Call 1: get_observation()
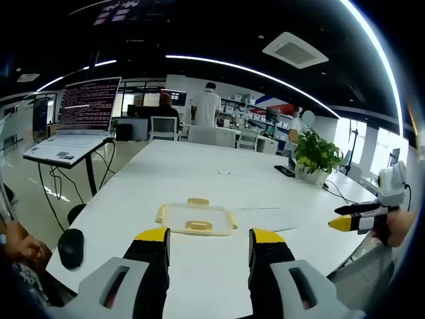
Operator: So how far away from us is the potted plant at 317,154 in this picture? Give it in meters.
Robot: Looking through the camera, the potted plant at 317,154 is about 0.67m away.
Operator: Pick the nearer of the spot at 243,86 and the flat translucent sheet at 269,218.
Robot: Out of the spot at 243,86 and the flat translucent sheet at 269,218, closest to the camera is the flat translucent sheet at 269,218.
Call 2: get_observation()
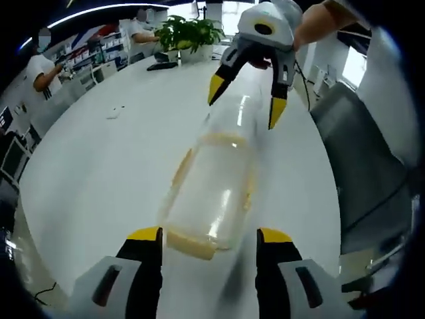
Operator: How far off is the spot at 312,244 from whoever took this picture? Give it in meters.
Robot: The camera sees the spot at 312,244 at a depth of 0.15m.
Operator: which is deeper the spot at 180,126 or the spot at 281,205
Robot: In terms of distance to the camera, between the spot at 180,126 and the spot at 281,205 the larger belongs to the spot at 180,126.
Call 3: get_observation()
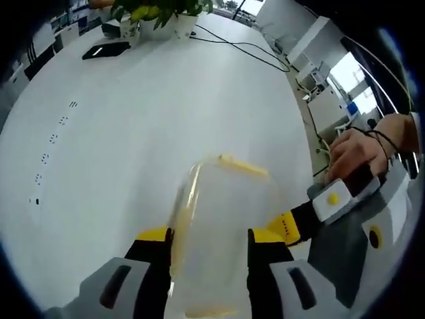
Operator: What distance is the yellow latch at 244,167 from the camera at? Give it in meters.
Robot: The picture puts the yellow latch at 244,167 at a depth of 0.24m.
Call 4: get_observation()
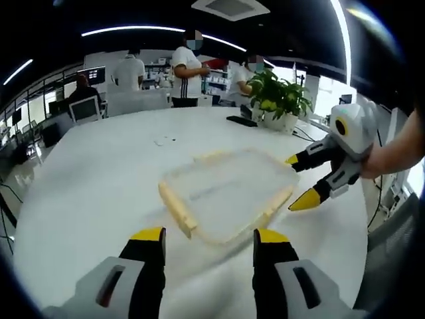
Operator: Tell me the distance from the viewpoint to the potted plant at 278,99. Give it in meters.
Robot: The camera is separated from the potted plant at 278,99 by 0.59m.
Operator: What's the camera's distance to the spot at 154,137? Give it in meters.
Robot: The spot at 154,137 is at a depth of 0.42m.
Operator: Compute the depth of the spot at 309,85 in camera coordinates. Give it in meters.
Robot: The depth of the spot at 309,85 is 3.81m.
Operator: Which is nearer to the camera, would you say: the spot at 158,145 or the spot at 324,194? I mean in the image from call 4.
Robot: Measured from the camera, the closer of the spot at 158,145 and the spot at 324,194 is the spot at 324,194.
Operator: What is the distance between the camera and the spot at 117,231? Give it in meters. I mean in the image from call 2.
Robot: The camera sees the spot at 117,231 at a depth of 0.16m.
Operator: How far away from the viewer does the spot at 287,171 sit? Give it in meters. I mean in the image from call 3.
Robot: The distance from the camera to the spot at 287,171 is 0.27m.
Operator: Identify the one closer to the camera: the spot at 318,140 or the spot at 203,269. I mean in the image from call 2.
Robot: Of the two, the spot at 318,140 and the spot at 203,269, the one nearest the camera is the spot at 203,269.
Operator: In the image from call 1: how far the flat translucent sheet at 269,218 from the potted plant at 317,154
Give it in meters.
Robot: The flat translucent sheet at 269,218 and the potted plant at 317,154 sit about 0.60m from each other.
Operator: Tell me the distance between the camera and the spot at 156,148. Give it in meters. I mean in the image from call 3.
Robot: The picture puts the spot at 156,148 at a depth of 0.20m.
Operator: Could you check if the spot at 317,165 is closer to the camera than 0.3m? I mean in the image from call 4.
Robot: yes
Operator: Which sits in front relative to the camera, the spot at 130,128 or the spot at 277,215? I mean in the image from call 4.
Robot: Of the spot at 130,128 and the spot at 277,215, the shallower in depth is the spot at 277,215.
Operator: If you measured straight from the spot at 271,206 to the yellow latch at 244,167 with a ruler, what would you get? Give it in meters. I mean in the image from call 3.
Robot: The 3D distance between the spot at 271,206 and the yellow latch at 244,167 comes to 0.09m.
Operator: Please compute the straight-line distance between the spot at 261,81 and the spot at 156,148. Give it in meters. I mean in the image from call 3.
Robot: The real-world distance between the spot at 261,81 and the spot at 156,148 is approximately 0.38m.
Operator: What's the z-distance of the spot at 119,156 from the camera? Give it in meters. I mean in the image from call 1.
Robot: Along the camera's viewing axis, the spot at 119,156 is 2.81m out.
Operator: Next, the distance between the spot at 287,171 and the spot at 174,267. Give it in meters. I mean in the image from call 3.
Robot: In the real scene, the spot at 287,171 and the spot at 174,267 are separated by 0.28m, point to point.
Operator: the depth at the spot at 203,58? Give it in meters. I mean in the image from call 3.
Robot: The depth of the spot at 203,58 is 0.32m.
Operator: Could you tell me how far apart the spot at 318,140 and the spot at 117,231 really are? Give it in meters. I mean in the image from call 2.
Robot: The estimated distance from the spot at 117,231 to the spot at 318,140 is 0.47m.
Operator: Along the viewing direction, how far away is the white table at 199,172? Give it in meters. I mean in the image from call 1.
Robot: The white table at 199,172 sits 0.63m from the camera.
